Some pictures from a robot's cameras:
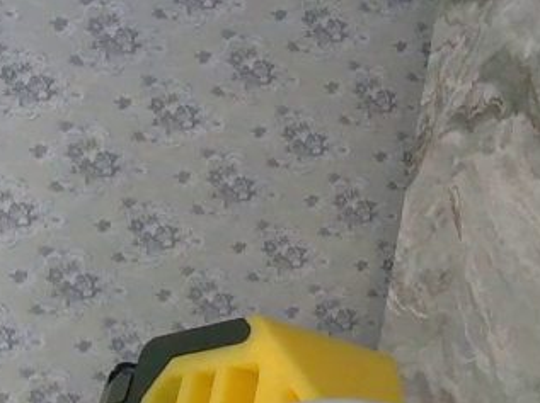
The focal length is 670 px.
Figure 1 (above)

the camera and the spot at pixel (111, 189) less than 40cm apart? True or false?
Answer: False
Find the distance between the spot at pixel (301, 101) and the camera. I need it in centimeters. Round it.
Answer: 67cm
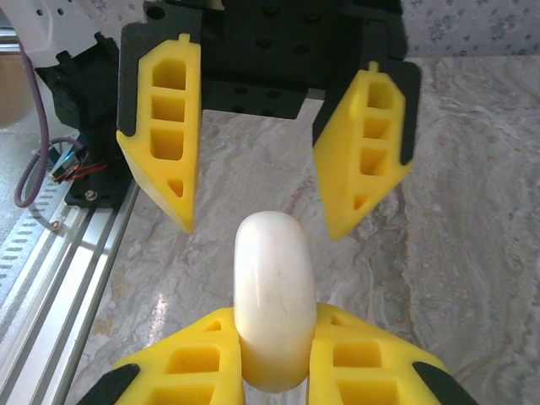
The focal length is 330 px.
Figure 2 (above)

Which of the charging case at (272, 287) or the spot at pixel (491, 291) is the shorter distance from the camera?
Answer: The charging case at (272, 287)
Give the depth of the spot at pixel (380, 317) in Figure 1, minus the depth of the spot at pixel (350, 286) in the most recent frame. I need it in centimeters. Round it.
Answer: 37cm
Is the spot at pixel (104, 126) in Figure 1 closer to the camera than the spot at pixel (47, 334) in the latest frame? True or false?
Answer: False
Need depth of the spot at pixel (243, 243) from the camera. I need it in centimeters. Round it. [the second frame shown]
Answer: 9cm
